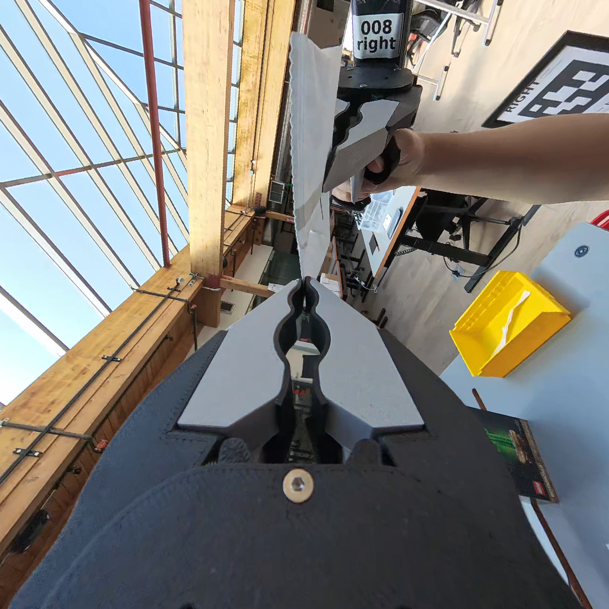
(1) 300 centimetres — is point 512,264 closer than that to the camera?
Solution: yep
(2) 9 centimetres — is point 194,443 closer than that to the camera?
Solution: yep
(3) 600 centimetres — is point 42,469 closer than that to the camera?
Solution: yep
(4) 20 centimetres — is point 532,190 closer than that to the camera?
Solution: nope
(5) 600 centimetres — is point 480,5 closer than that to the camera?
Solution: yep
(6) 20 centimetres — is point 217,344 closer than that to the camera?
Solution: yep
